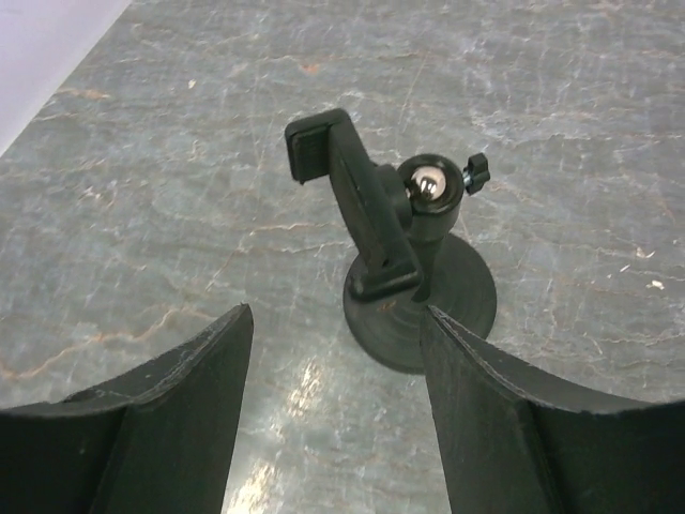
Q: How far are you from the small black disc-base phone stand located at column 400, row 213? Measure from the fingertips. Report lengths in centimetres. Say it as you would aloud.
A: Four centimetres.
